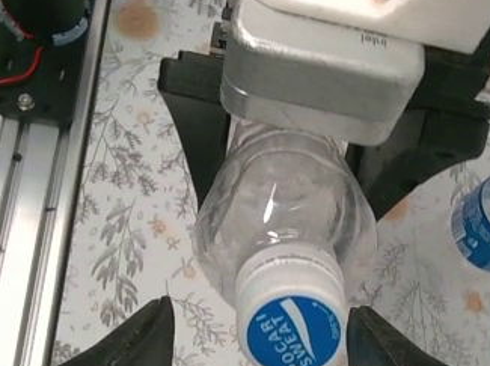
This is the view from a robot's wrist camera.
The arm's lateral step to align the jaws with the white bottle cap is 0.8 cm to the right.
